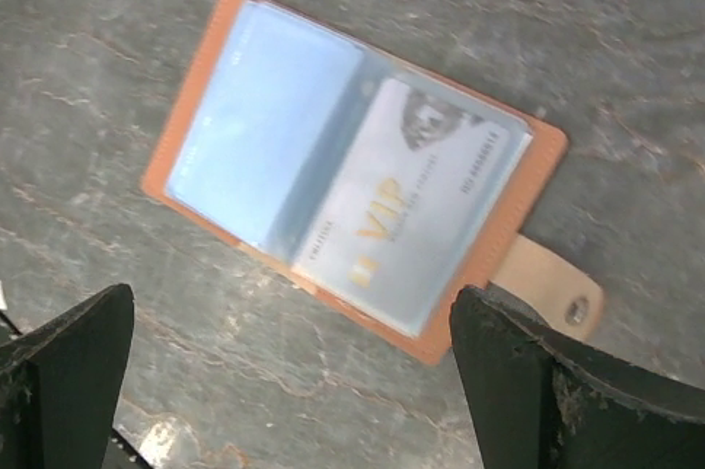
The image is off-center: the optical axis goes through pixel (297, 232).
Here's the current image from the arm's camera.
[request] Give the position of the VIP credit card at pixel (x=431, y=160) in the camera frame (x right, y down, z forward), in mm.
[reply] (52, -28, 223)
